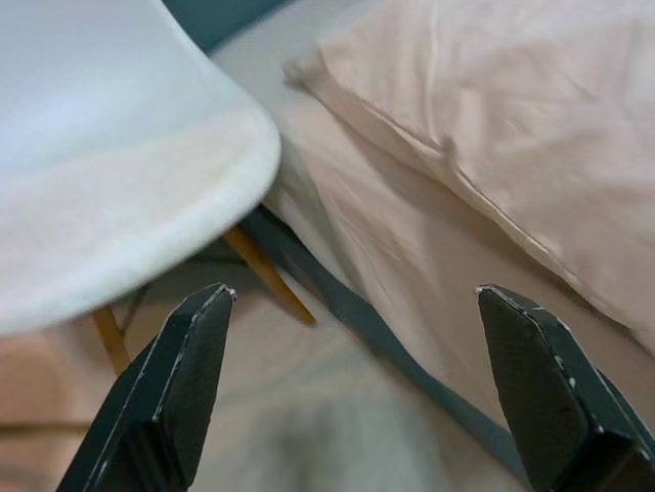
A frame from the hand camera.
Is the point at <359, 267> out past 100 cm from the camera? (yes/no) no
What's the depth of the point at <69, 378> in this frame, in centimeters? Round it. 80
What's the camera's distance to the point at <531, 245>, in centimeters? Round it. 24
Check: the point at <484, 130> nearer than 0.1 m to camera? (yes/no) no
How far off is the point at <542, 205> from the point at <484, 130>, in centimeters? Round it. 7
